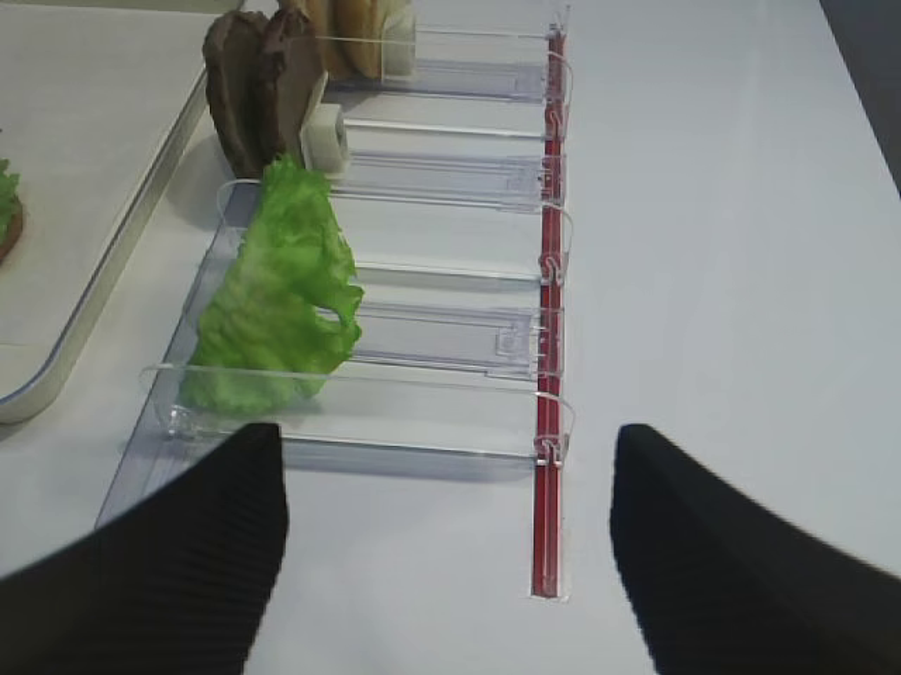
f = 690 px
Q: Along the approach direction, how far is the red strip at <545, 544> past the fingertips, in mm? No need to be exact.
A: 123mm.
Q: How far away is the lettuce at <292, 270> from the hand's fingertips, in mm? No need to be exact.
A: 176mm.
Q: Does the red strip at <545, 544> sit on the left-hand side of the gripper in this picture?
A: No.
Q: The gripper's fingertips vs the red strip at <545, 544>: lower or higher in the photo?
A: Higher.
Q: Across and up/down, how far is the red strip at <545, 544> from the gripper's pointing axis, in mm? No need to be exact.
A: 38mm to the right and 122mm down.
